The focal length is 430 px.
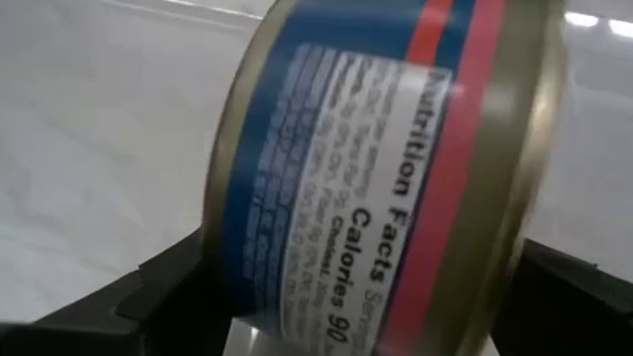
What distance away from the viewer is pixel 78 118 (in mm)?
169

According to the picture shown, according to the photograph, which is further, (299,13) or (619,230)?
(619,230)

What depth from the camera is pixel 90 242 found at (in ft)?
0.458

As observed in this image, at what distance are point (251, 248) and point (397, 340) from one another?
2.8cm

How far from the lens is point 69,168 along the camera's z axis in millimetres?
156

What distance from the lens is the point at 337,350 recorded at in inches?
2.99

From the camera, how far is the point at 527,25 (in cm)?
6.8

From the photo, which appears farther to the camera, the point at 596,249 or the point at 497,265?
the point at 596,249

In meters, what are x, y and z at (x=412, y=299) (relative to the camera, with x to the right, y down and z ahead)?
(0.015, 0.019, 0.066)

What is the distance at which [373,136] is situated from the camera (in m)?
0.065

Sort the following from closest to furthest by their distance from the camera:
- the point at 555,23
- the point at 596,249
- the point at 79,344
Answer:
the point at 79,344 → the point at 555,23 → the point at 596,249

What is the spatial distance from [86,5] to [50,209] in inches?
4.68

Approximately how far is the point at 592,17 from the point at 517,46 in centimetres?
20.1

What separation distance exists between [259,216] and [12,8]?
8.51 inches

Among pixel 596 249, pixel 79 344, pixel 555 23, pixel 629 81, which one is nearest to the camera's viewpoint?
pixel 79 344

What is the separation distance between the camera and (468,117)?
6.2 cm

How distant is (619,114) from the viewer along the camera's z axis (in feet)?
0.591

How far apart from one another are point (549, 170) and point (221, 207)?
5.46 inches

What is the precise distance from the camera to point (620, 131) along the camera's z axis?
0.573 feet

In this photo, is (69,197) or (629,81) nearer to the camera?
(69,197)

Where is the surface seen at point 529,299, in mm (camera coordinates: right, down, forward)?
(38, 22, 77)

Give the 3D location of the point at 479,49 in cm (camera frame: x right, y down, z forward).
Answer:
(2.6, -2.0, 6.6)

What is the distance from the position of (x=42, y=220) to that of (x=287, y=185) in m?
0.117
